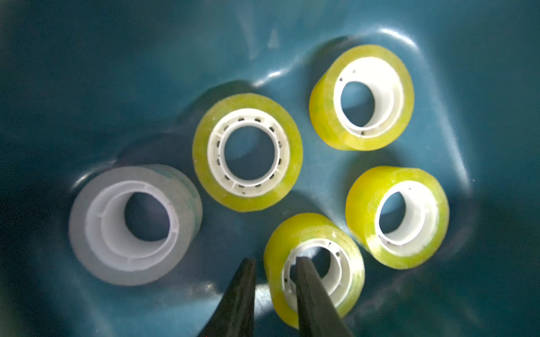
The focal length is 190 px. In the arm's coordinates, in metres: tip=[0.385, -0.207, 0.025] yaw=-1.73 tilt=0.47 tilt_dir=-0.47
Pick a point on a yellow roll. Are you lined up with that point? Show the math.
Yellow roll: pixel (306, 225)
Where the gripper would land: (272, 269)
Error right in the image ≈ 0.016 m
Error up in the image ≈ 0.022 m
Image right, in the arm's axes = (cos(yaw), sin(yaw)) = (cos(-1.73), sin(-1.73)) = (-0.159, -0.987)
Image up, in the arm's axes = (-sin(yaw), cos(yaw)) = (0.987, -0.159)
Move = error right * image right + error up * image up = 0.016 * (-0.159, -0.987) + 0.022 * (0.987, -0.159) = (0.019, -0.019) m
New position = tip + move = (0.385, -0.207) + (0.019, -0.019) = (0.404, -0.226) m
Length of the move = sqrt(0.019^2 + (-0.019)^2) = 0.027 m
Lined up (within 0.02 m)? 0.027 >= 0.02, so no
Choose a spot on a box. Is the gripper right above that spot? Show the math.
Box: pixel (117, 87)
Where the gripper would land: (272, 269)
Error right in the image ≈ -0.068 m
Error up in the image ≈ 0.081 m
Image right, in the arm's axes = (cos(yaw), sin(yaw)) = (cos(-1.73), sin(-1.73)) = (-0.159, -0.987)
Image up, in the arm's axes = (-sin(yaw), cos(yaw)) = (0.987, -0.159)
Move = error right * image right + error up * image up = -0.068 * (-0.159, -0.987) + 0.081 * (0.987, -0.159) = (0.091, 0.054) m
New position = tip + move = (0.385, -0.207) + (0.091, 0.054) = (0.476, -0.153) m
Length of the move = sqrt(0.091^2 + 0.054^2) = 0.106 m
Lined up (within 0.02 m)? 0.106 >= 0.02, so no
